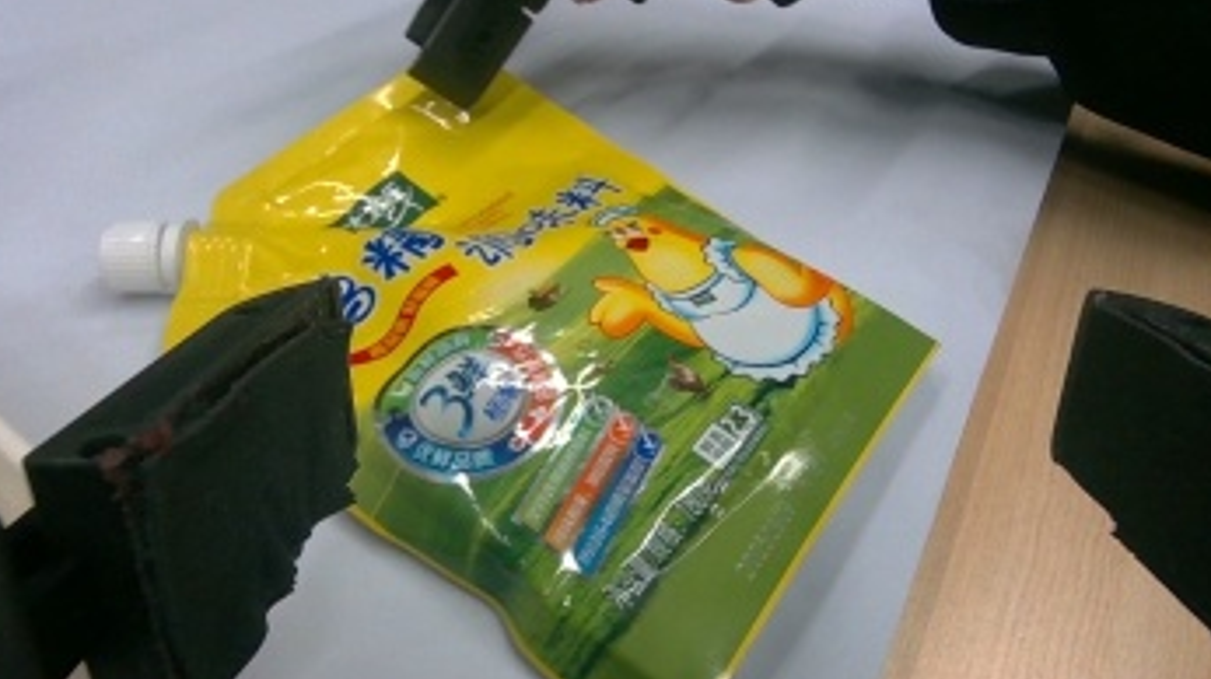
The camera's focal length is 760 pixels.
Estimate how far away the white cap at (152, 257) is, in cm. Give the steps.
Physical size ≈ 2.3 cm
Endpoints: (99, 257), (183, 257)
Size in the image = 183 - 99 = 84 px
Distance = focal length · physical size / size in the image = 760 · 2.3 / 84 = 20.8 cm
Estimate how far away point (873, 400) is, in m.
0.176
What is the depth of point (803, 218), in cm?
26.8
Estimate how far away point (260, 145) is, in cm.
27.4
